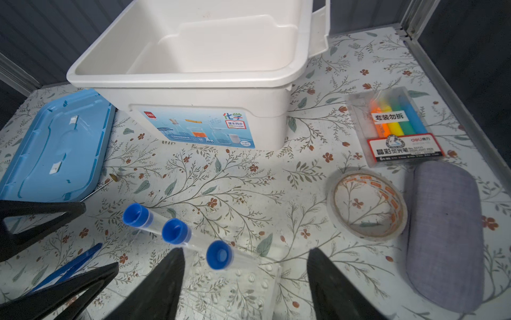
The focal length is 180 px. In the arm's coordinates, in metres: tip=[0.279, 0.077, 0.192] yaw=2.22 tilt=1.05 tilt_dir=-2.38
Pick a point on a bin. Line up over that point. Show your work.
Bin: at (180, 80)
Going straight down, the gripper lands at: (268, 270)
Offset right in the picture ≈ -0.070 m
Offset up in the picture ≈ 0.161 m
Picture right, in the arm's axes = (cos(yaw), sin(yaw)) = (cos(2.22), sin(2.22)) = (-0.605, 0.797)
Picture up, in the arm's axes = (-sin(yaw), cos(yaw)) = (-0.797, -0.605)
Move = offset right × picture right + offset up × picture up = -0.070 × (-0.605, 0.797) + 0.161 × (-0.797, -0.605) = (-0.086, -0.153) m
Target = tip + move = (0.279, 0.077) + (-0.086, -0.153) = (0.193, -0.076) m
Distance to move = √((-0.086)² + (-0.153)²) = 0.176 m
Lined up already (within 0.02 m)? 0.176 ≥ 0.02, so no
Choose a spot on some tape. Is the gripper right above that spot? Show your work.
Tape: at (392, 204)
Going straight down, the gripper lands at: (268, 270)
Offset right in the picture ≈ 0.175 m
Offset up in the picture ≈ 0.068 m
Picture right, in the arm's axes = (cos(yaw), sin(yaw)) = (cos(2.22), sin(2.22)) = (-0.605, 0.797)
Picture up, in the arm's axes = (-sin(yaw), cos(yaw)) = (-0.797, -0.605)
Move = offset right × picture right + offset up × picture up = 0.175 × (-0.605, 0.797) + 0.068 × (-0.797, -0.605) = (-0.160, 0.098) m
Target = tip + move = (0.279, 0.077) + (-0.160, 0.098) = (0.119, 0.175) m
Distance to move = √((-0.160)² + 0.098²) = 0.188 m
Lined up (within 0.02 m)? 0.188 ≥ 0.02, so no
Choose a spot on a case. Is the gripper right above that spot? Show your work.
Case: at (442, 227)
Going straight down, the gripper lands at: (268, 270)
Offset right in the picture ≈ 0.199 m
Offset up in the picture ≈ 0.035 m
Picture right, in the arm's axes = (cos(yaw), sin(yaw)) = (cos(2.22), sin(2.22)) = (-0.605, 0.797)
Picture up, in the arm's axes = (-sin(yaw), cos(yaw)) = (-0.797, -0.605)
Move = offset right × picture right + offset up × picture up = 0.199 × (-0.605, 0.797) + 0.035 × (-0.797, -0.605) = (-0.148, 0.137) m
Target = tip + move = (0.279, 0.077) + (-0.148, 0.137) = (0.131, 0.214) m
Distance to move = √((-0.148)² + 0.137²) = 0.202 m
Lined up (within 0.02 m)? 0.202 ≥ 0.02, so no
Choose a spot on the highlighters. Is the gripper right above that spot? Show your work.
Highlighters: at (398, 116)
Going straight down, the gripper lands at: (268, 270)
Offset right in the picture ≈ 0.230 m
Offset up in the picture ≈ 0.198 m
Picture right, in the arm's axes = (cos(yaw), sin(yaw)) = (cos(2.22), sin(2.22)) = (-0.605, 0.797)
Picture up, in the arm's axes = (-sin(yaw), cos(yaw)) = (-0.797, -0.605)
Move = offset right × picture right + offset up × picture up = 0.230 × (-0.605, 0.797) + 0.198 × (-0.797, -0.605) = (-0.297, 0.064) m
Target = tip + move = (0.279, 0.077) + (-0.297, 0.064) = (-0.018, 0.141) m
Distance to move = √((-0.297)² + 0.064²) = 0.304 m
Lined up (within 0.02 m)? 0.304 ≥ 0.02, so no
